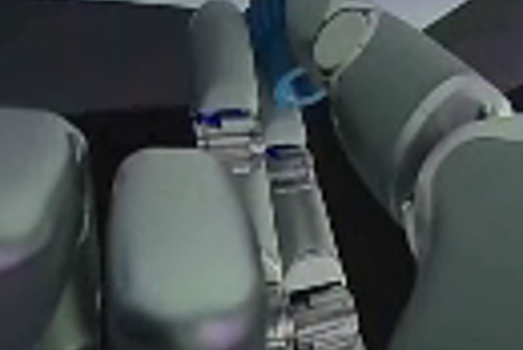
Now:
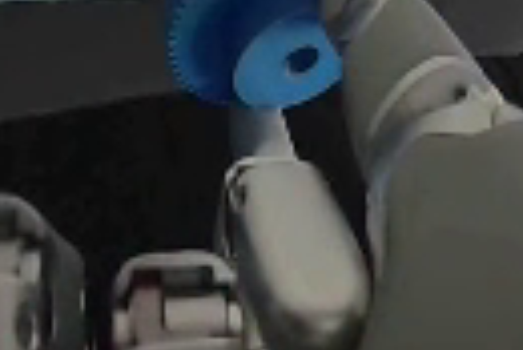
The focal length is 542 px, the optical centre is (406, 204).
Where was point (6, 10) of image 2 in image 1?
[26, 3]
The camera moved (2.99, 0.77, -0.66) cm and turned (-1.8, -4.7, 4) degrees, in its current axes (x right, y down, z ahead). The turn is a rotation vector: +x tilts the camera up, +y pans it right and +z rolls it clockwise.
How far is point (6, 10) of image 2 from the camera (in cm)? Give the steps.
Same point in image 1: (26, 3)
Lens distortion: too large to triangulate
Depth by eye ~ 15.2 cm
